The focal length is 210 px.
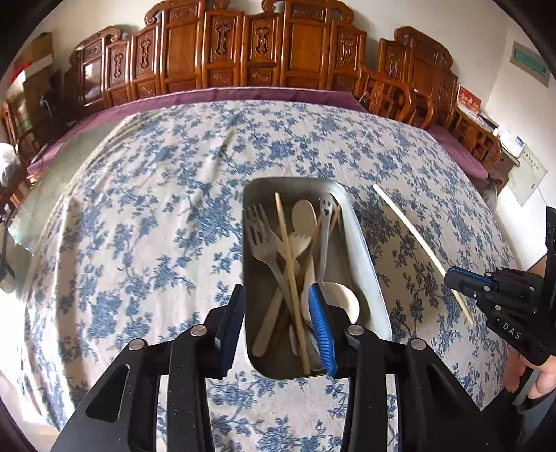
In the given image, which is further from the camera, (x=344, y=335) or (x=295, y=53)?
(x=295, y=53)

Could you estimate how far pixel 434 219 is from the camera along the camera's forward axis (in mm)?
314

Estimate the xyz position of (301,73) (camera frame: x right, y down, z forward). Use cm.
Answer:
(13.2, -91.5, 94.3)

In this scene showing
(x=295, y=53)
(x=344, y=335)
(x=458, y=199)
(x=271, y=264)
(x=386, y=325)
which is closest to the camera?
(x=344, y=335)

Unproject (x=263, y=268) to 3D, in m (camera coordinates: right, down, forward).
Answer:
(-0.016, 0.036, 0.237)

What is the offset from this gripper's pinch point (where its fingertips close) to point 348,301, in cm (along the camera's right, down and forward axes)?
(6.9, 2.9, 6.3)

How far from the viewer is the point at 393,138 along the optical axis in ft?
1.585

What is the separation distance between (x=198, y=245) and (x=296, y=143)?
28.1cm

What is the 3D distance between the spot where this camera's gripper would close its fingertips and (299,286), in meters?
0.079

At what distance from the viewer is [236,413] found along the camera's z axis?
14.6 cm

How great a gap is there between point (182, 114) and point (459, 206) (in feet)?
2.396

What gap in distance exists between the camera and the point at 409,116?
2.046 ft

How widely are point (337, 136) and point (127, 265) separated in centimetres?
47.2

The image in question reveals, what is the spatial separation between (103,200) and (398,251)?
19.03 inches

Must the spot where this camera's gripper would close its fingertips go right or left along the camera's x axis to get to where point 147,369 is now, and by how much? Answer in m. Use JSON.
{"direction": "left", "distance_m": 0.048}

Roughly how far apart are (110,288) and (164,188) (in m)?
0.175

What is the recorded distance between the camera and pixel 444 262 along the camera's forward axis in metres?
0.261

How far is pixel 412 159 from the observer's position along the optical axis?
0.429 meters

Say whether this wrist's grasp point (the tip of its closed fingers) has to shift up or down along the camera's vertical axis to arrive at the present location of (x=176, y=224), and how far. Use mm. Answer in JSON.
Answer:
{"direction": "up", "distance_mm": 51}

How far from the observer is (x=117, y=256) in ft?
0.741

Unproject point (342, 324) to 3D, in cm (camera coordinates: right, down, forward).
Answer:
(2.8, 3.8, 8.4)

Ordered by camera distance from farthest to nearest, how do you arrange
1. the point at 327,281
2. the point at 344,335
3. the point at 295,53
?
the point at 295,53 > the point at 327,281 > the point at 344,335

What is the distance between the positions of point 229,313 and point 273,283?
0.138 meters

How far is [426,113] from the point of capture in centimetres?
62.4

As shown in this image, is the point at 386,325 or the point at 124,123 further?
the point at 124,123

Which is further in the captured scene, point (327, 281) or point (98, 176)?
point (98, 176)

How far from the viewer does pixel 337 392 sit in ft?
0.535
